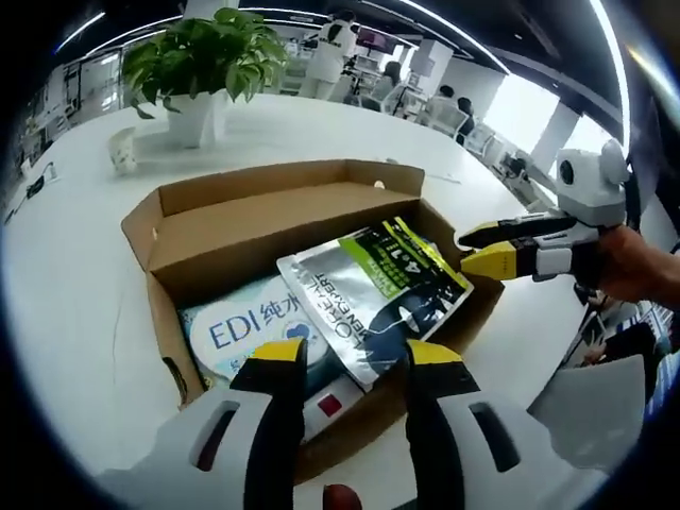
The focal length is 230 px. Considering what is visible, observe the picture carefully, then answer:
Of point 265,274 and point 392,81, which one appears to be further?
point 392,81

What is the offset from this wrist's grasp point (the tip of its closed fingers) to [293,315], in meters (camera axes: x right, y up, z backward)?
(-0.038, 0.002, -0.030)

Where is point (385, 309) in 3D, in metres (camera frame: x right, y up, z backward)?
(0.028, -0.050, -0.173)

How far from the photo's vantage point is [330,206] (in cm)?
22.6

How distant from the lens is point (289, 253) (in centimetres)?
18.9

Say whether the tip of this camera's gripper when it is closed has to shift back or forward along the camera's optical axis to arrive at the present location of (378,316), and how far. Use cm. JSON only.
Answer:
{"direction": "forward", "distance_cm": 4.4}

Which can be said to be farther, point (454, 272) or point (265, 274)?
point (454, 272)

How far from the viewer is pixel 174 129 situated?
0.315m

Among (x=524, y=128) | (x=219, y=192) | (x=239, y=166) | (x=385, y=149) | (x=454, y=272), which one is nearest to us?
(x=454, y=272)

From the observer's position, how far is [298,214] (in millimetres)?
205

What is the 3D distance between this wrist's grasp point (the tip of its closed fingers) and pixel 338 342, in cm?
2.7

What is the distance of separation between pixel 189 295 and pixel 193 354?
0.048m

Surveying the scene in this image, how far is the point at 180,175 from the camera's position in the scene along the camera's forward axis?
29.7 centimetres

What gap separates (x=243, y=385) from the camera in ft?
0.191

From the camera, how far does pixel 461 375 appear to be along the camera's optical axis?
0.072 metres

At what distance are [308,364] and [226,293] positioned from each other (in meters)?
0.084

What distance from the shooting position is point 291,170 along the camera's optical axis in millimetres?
309

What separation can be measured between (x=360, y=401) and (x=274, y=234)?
152 millimetres

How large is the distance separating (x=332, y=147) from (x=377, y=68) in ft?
10.951

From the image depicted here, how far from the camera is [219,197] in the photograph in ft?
0.833

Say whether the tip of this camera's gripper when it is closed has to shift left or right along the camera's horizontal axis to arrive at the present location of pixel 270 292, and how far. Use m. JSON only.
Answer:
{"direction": "left", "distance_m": 0.057}

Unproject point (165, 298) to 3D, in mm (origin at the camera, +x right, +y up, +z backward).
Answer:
(-131, -36, -117)

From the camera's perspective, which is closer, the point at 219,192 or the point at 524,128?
the point at 219,192

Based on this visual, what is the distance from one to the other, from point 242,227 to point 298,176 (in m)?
0.170

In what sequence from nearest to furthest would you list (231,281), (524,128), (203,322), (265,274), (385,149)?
(203,322), (231,281), (265,274), (385,149), (524,128)

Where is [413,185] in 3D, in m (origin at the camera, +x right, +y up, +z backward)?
(0.083, 0.080, -0.278)

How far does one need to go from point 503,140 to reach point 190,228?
564.3 cm
